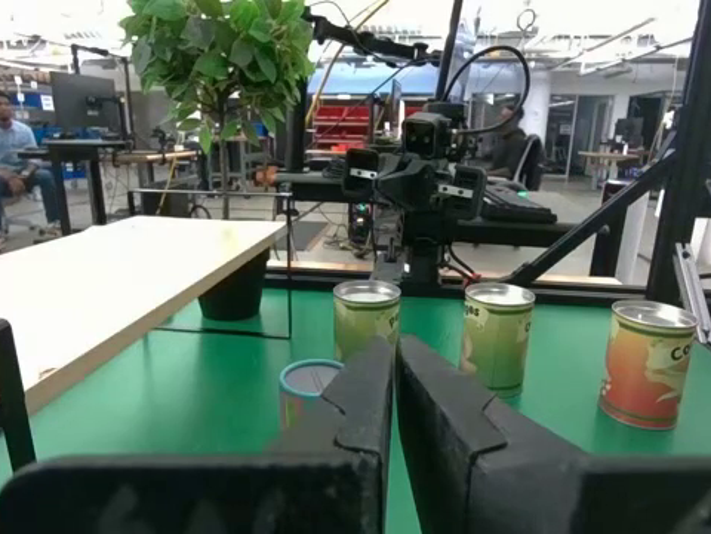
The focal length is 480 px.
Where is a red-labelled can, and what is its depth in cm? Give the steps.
Location: (652, 327)
Edge pixels: (638, 426), (656, 302)
Apparent span = √((656 - 638)² + (426 - 302)²) = 125 px
Real span ≈ 11.3 cm
Depth = focal length × real span / apparent span = 480 × 11.3 / 125 = 43.4 cm
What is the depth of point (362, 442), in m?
0.06
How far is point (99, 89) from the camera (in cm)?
371.6
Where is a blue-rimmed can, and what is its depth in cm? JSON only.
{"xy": [307, 376], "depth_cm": 38.6}
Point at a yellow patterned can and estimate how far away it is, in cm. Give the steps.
Location: (498, 313)
Edge pixels: (463, 334), (528, 343)
Apparent span = √((528 - 463)² + (343 - 334)²) = 66 px
Real span ≈ 6.2 cm
Depth = focal length × real span / apparent span = 480 × 6.2 / 66 = 45.1 cm
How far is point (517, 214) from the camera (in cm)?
106.6
